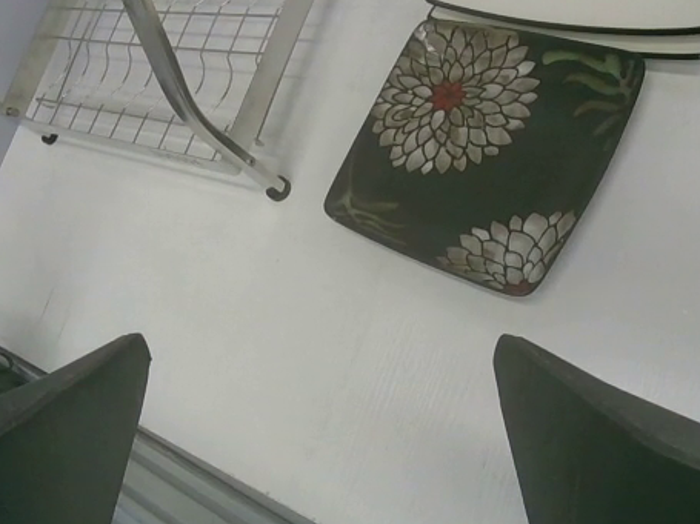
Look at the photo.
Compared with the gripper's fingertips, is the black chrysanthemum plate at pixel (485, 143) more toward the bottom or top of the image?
The black chrysanthemum plate at pixel (485, 143) is closer to the top edge than the gripper's fingertips.

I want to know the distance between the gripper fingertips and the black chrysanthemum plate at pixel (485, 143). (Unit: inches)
Estimated at 14.1 in.

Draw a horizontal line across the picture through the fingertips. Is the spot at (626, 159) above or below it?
The spot at (626, 159) appears above the fingertips in the picture.

